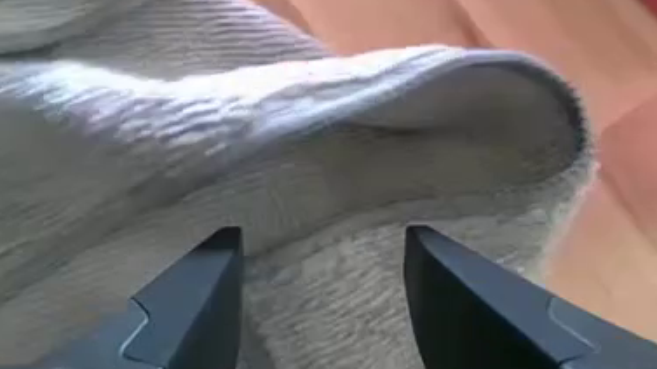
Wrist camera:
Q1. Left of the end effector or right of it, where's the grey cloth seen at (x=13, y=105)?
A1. Left

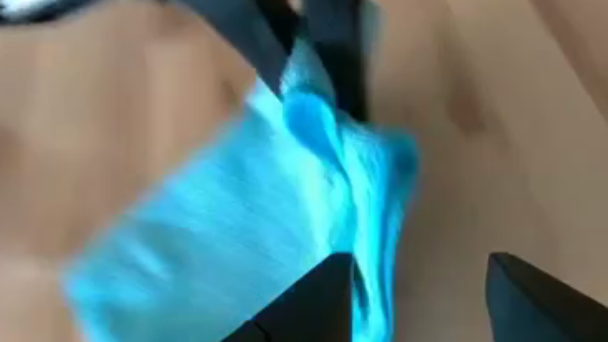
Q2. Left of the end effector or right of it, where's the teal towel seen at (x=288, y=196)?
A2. Left

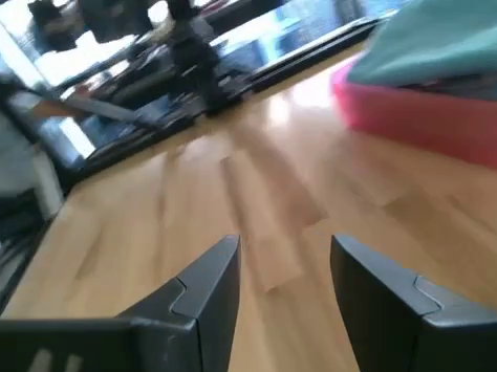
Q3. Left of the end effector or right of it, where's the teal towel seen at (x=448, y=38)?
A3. Right

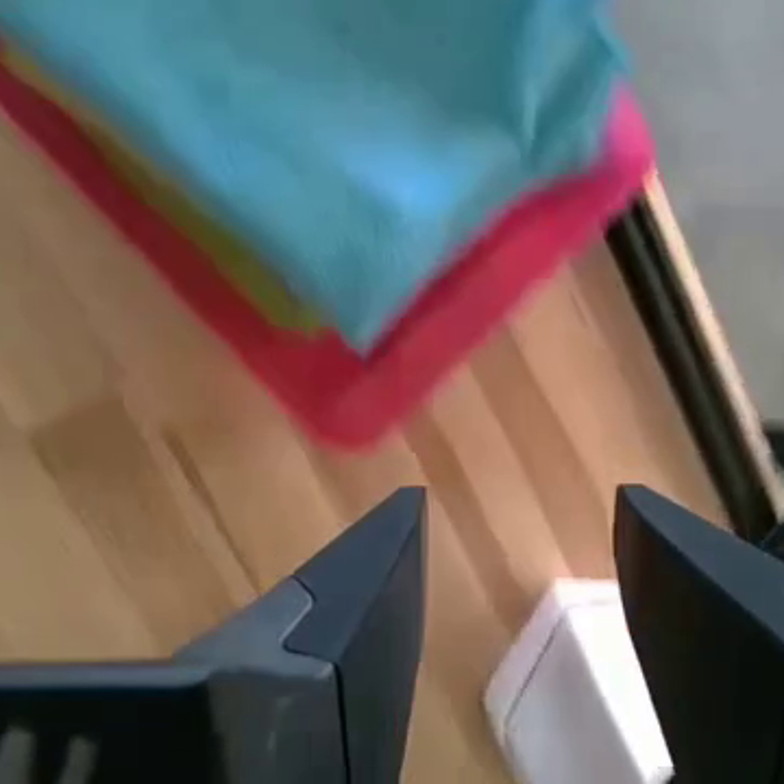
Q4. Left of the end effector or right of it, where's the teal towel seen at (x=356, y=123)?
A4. Left

